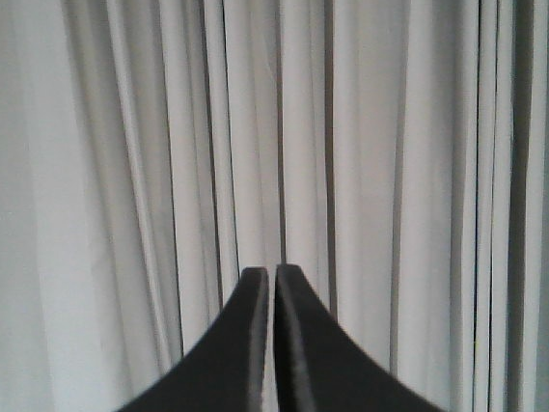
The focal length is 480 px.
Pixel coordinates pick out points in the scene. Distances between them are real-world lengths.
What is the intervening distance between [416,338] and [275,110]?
607mm

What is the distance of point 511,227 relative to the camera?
107.2 centimetres

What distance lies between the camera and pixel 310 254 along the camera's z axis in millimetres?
1073

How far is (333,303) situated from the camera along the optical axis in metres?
1.12

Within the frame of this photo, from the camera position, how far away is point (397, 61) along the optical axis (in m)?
1.03

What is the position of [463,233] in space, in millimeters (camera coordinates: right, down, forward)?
(411, 60, 1055)

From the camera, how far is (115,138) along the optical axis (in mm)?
970

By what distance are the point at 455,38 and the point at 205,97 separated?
0.54 m

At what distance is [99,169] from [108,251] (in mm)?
168

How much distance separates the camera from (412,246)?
3.511 ft

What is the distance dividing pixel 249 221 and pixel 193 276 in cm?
17.9

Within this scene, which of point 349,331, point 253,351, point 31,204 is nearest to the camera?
point 253,351

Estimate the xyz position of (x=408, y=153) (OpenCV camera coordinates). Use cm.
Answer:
(28.7, -11.2, 102.6)

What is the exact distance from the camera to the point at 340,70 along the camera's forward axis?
3.261 ft

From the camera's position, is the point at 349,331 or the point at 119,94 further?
the point at 349,331

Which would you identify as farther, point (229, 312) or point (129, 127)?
point (129, 127)

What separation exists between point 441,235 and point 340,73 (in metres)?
0.43

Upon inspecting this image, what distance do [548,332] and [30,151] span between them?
118.5 centimetres

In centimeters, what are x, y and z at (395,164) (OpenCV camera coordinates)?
(27.2, -9.4, 108.2)

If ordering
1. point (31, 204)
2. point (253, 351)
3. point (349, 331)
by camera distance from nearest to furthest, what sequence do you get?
point (253, 351)
point (31, 204)
point (349, 331)

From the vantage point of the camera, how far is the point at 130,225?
1.02 metres

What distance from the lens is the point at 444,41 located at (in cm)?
99.3

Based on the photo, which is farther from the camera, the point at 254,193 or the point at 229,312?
the point at 254,193
